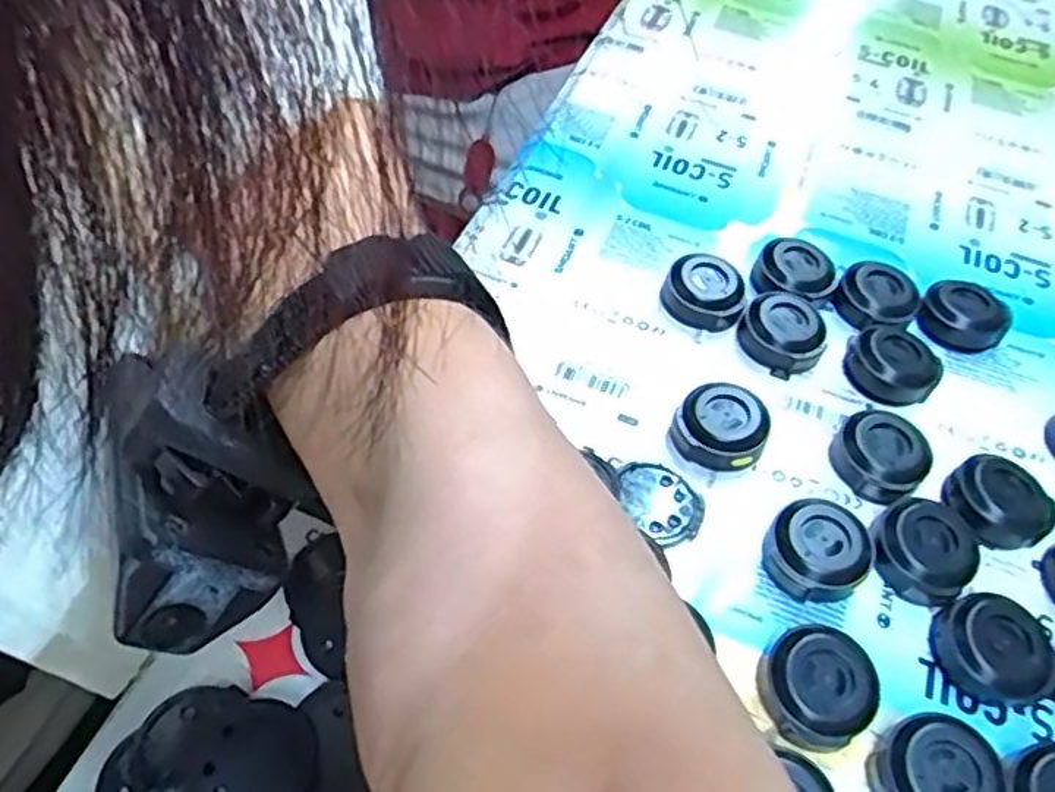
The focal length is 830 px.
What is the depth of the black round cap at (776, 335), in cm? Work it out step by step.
Endpoints: (746, 309), (819, 359)
Real size ≈ 3.2 cm
Size in pixels = √((819 - 746)² + (359 - 309)²) = 88 px
Depth = focal length · real size / size in pixels = 830 · 3.2 / 88 = 30.2 cm
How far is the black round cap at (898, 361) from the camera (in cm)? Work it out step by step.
Endpoints: (842, 366), (942, 366)
Real size ≈ 3.6 cm
Size in pixels = 942 - 842 = 100 px
Depth = focal length · real size / size in pixels = 830 · 3.6 / 100 = 29.9 cm
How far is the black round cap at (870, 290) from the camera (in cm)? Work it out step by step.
Endpoints: (832, 296), (919, 296)
Real size ≈ 3.4 cm
Size in pixels = 919 - 832 = 87 px
Depth = focal length · real size / size in pixels = 830 · 3.4 / 87 = 32.4 cm
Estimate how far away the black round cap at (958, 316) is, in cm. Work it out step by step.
Endpoints: (916, 316), (1011, 316)
Real size ≈ 3.6 cm
Size in pixels = 1011 - 916 = 95 px
Depth = focal length · real size / size in pixels = 830 · 3.6 / 95 = 31.5 cm
